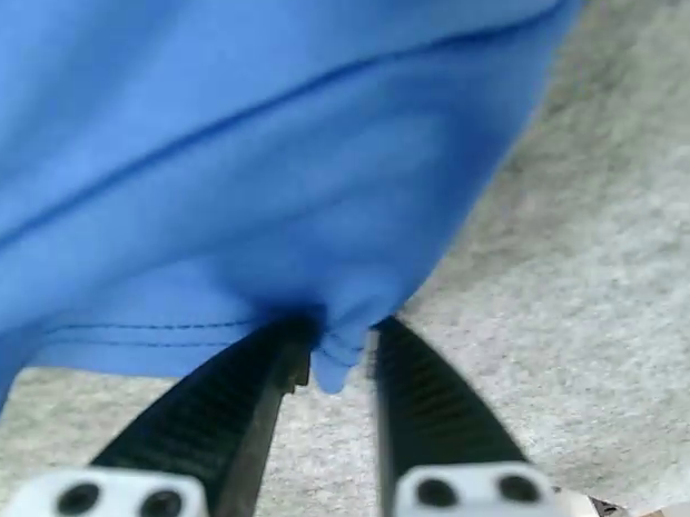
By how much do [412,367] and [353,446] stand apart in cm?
7.1

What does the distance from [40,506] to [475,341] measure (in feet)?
0.320

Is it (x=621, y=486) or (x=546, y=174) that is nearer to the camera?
(x=546, y=174)

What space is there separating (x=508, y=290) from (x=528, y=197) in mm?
28

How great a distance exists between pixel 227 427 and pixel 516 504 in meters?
0.049

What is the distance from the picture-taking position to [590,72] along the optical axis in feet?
0.256

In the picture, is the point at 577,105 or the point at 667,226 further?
the point at 667,226

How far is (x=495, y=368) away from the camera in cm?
14.2

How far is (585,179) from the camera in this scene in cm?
9.4

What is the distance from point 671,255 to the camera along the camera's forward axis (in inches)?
4.53

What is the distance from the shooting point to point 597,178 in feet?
0.309

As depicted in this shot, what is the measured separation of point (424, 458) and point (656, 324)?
8.9 centimetres

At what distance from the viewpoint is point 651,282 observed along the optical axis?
4.80 inches

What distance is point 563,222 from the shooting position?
0.102m

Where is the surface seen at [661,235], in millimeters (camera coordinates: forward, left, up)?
(109, -67, 5)

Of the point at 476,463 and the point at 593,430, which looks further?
the point at 593,430

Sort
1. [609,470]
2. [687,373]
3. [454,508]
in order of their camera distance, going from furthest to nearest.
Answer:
[609,470] → [687,373] → [454,508]

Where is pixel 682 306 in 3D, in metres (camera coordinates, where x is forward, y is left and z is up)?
(0.132, -0.087, -0.012)

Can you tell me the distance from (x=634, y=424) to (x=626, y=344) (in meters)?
0.065

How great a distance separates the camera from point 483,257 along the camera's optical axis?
10.7 centimetres

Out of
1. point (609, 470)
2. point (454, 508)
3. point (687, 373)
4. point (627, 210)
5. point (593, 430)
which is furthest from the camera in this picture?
point (609, 470)

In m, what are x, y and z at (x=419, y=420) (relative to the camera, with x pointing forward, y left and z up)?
(0.092, -0.013, -0.029)

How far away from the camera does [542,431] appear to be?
7.05 inches
